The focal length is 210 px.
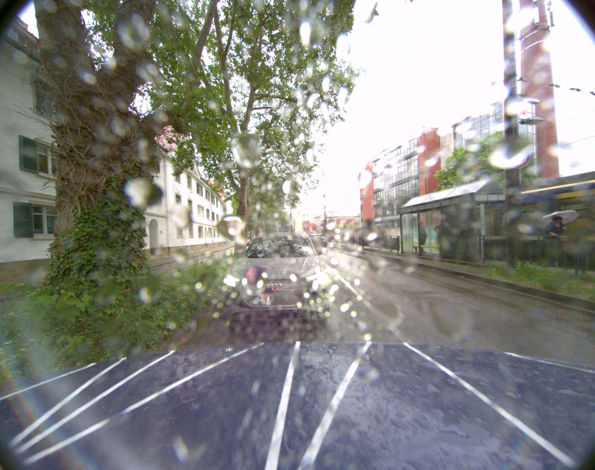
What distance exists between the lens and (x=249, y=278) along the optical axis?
135 inches

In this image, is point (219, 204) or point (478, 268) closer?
point (478, 268)

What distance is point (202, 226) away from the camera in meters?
30.1

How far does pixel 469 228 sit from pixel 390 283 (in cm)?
396

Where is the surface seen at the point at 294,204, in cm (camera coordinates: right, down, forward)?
(-43, -334, 2101)

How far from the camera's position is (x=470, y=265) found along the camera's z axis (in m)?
7.88

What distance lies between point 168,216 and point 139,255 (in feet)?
63.2

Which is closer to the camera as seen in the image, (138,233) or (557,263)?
(138,233)

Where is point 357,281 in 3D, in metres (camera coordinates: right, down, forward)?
(2.03, 1.52, 7.19)

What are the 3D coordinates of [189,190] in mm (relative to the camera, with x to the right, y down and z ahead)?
(-13174, -5687, 25343)

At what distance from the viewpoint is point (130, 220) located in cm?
337

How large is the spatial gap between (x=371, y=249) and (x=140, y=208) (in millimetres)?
14626

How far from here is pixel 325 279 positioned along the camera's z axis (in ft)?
11.9

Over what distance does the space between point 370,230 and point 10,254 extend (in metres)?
35.6

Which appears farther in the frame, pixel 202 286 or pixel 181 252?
pixel 181 252

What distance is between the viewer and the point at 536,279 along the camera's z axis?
524 centimetres

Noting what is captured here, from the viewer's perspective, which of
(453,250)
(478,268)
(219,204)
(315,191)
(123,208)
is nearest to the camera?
(123,208)

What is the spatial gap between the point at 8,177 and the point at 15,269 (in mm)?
3832

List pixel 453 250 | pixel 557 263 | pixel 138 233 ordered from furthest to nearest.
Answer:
pixel 453 250 → pixel 557 263 → pixel 138 233

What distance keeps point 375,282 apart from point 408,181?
115 ft

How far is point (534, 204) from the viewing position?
7999mm

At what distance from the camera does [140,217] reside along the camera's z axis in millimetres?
3719

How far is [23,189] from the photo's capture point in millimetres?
9166
